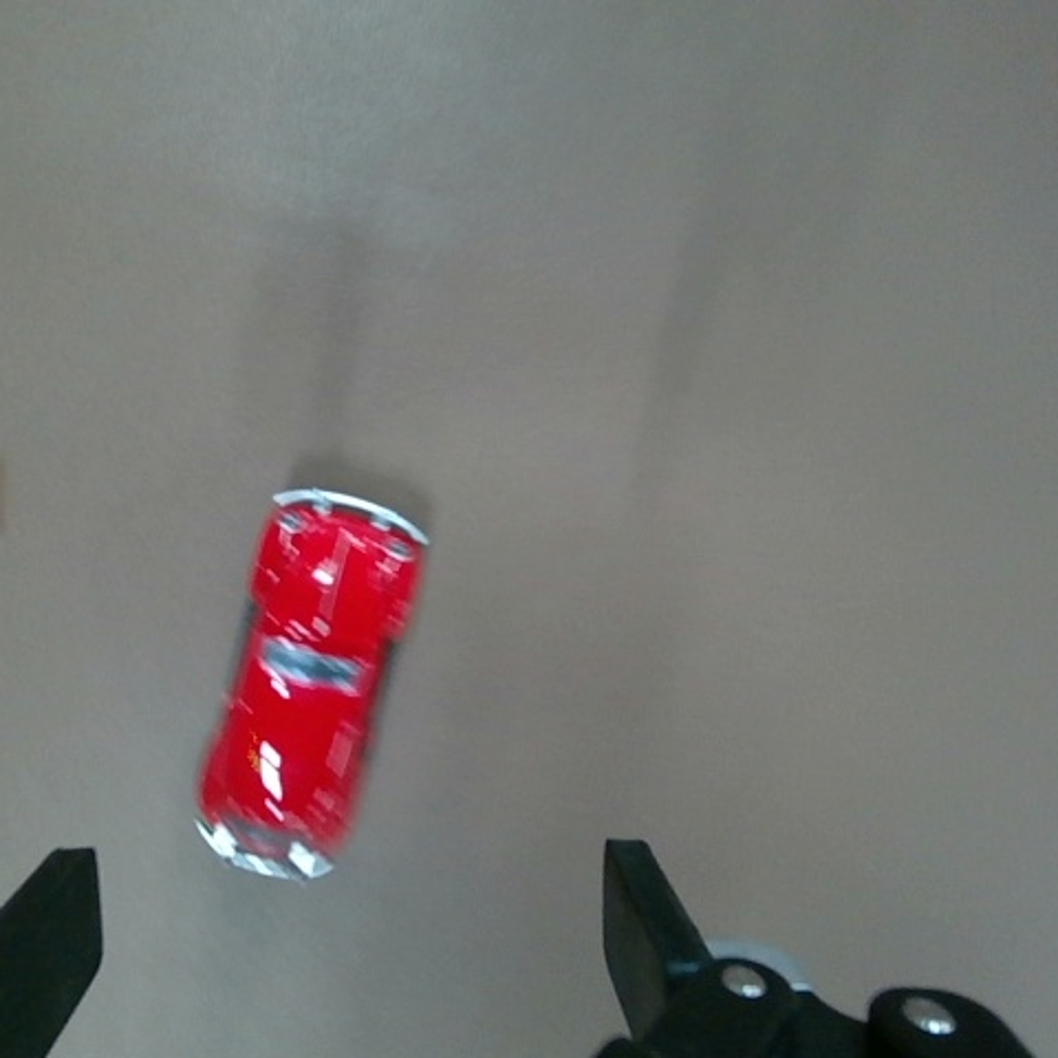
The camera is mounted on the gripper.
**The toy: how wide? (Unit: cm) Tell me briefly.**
For the toy, the width is 3.9 centimetres.

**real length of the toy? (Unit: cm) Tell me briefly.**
Based on the photo, the length of the toy is estimated at 11.1 centimetres.

